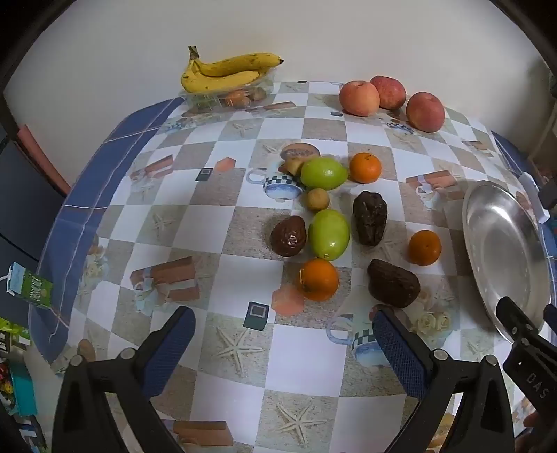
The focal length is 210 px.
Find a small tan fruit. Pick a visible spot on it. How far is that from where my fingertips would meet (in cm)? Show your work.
Where the fingertips would meet: pixel (281, 300), depth ≈ 13.1 cm
Small tan fruit: pixel (318, 197), depth ≈ 21.4 cm
Ahead = object depth − fingertip depth = 21.4 − 13.1 = 8.3 cm
Right of the fingertips ≈ 3.7 cm
Down from the fingertips ≈ -8.4 cm
Distance = √(ahead² + right² + down²) = √(8.3² + 3.7² + (-8.4)²) = 12.4 cm
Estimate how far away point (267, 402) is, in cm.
15.0
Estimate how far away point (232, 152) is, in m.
0.28
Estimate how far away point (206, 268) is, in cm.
21.2
